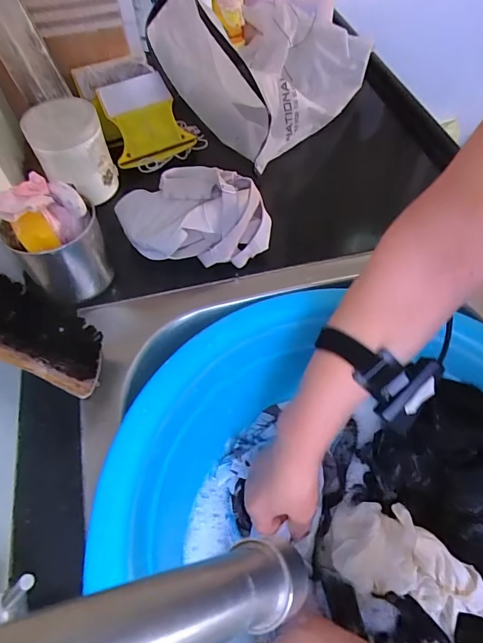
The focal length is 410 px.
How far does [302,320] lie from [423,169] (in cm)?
71.4

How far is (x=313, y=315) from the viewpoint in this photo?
446mm

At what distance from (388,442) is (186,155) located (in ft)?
1.506

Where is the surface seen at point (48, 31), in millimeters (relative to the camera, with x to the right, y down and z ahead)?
(-231, -348, 491)

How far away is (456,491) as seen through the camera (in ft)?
1.301

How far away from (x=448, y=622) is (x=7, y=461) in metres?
0.416

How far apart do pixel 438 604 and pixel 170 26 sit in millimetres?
724

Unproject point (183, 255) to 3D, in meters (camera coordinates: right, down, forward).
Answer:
(-0.065, -0.074, 0.460)

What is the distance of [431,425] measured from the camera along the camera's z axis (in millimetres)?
404

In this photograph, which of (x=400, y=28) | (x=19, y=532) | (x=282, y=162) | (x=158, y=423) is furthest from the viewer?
(x=400, y=28)

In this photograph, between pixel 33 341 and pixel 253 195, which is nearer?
pixel 33 341

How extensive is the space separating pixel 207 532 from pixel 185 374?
0.630 feet

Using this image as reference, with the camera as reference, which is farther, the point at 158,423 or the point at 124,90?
the point at 124,90

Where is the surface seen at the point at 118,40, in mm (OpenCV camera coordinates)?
(-155, -356, 519)

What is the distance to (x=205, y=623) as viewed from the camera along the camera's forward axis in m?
0.088

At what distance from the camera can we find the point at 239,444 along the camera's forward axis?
50.5cm

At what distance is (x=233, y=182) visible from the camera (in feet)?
1.487

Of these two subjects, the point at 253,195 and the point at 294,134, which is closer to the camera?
the point at 253,195

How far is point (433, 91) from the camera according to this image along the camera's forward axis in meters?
1.076

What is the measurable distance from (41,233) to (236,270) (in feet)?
0.666

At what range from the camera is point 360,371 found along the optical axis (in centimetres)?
33.7

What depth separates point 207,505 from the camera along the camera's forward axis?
0.475m

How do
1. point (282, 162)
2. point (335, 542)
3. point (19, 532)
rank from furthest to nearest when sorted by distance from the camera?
point (282, 162) → point (335, 542) → point (19, 532)
